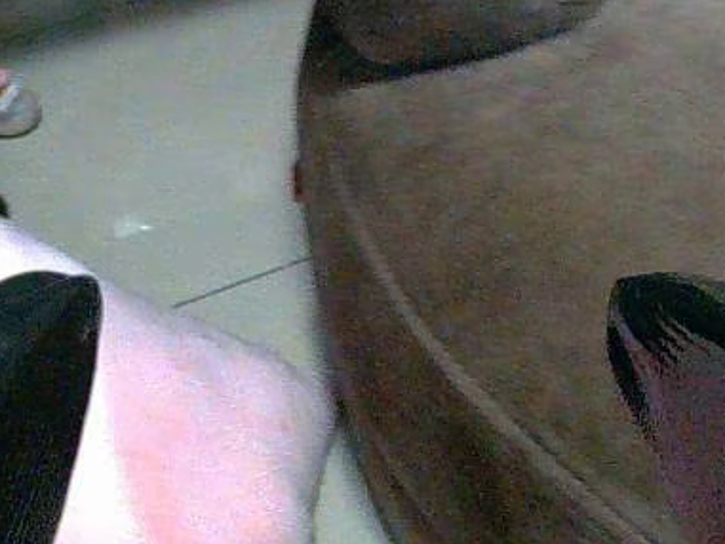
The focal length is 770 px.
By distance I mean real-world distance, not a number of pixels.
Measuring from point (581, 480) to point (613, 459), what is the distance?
13 mm

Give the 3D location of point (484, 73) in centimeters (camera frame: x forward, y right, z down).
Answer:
(32.0, 4.9, -8.2)

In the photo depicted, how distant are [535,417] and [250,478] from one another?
0.284 m

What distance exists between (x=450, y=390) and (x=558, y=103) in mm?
119

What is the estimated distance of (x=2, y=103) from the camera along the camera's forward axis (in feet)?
2.771

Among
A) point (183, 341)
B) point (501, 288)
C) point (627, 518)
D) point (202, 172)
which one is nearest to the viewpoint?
point (627, 518)

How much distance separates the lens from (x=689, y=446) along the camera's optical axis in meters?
0.093

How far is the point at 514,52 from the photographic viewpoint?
12.75 inches

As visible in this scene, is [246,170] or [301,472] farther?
[246,170]

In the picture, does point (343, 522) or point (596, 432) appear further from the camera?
point (343, 522)

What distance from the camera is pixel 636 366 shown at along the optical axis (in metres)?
0.104

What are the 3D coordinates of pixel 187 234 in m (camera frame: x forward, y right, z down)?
(0.780, -0.180, -0.038)

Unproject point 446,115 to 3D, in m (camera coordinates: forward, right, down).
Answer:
(0.316, 0.033, -0.064)

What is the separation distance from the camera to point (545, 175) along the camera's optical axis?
289 millimetres

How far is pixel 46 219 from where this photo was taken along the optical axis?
0.799 m

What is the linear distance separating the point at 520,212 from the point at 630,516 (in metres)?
0.106

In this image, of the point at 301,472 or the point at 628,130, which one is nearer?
the point at 628,130

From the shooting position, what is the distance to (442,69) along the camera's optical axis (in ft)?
1.076

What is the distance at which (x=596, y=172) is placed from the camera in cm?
28.5

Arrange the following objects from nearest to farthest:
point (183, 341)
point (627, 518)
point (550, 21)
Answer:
point (627, 518) → point (550, 21) → point (183, 341)

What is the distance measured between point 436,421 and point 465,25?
15.5 cm

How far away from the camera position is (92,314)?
0.325ft

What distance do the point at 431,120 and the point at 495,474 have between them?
13.9 centimetres
